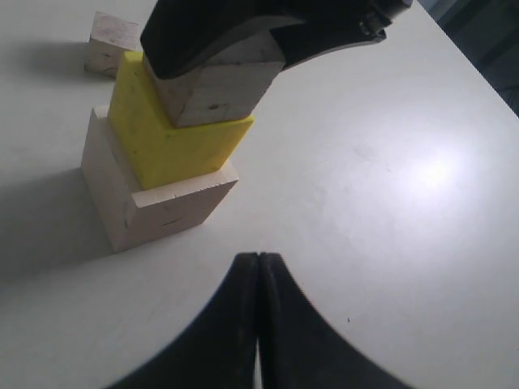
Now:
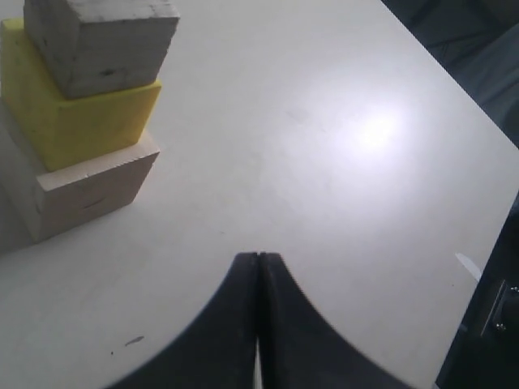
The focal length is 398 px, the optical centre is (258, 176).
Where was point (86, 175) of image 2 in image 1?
[173, 196]
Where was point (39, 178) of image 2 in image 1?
[133, 195]
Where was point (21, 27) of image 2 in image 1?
[140, 59]
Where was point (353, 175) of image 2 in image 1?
[416, 218]
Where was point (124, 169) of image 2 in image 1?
[205, 193]
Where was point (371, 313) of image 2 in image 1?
[428, 367]
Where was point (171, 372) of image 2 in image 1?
on the gripper
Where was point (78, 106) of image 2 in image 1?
[182, 135]
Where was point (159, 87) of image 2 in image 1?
[251, 122]
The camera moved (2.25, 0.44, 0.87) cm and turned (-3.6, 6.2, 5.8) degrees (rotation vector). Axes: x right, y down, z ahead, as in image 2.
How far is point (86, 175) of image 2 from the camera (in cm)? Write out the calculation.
Match in image 1: (173, 196)
Lens distortion: small
Corrected for the turn = (173, 196) rotated by (3.6, -6.2, -5.8) degrees = (128, 182)
Shift in x = 128 - 86 = 42 px
Pixels from centre = 128 - 258 = -130 px
Depth = (focal length * move right - pixels from centre * move ahead) / shift = (398 * 2.25 - (-130) * 0.87) / 42 = (895.5 - (-113.1)) / 42 = 1008.6 / 42 = 24.0 cm
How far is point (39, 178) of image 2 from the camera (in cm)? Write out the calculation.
Match in image 1: (133, 195)
Lens distortion: small
Corrected for the turn = (133, 195) rotated by (3.6, -6.2, -5.8) degrees = (86, 186)
Shift in x = 86 - 39 = 47 px
Pixels from centre = 86 - 258 = -172 px
Depth = (focal length * move right - pixels from centre * move ahead) / shift = (398 * 2.25 - (-172) * 0.87) / 47 = (895.5 - (-149.64)) / 47 = 1045.14 / 47 = 22.2 cm
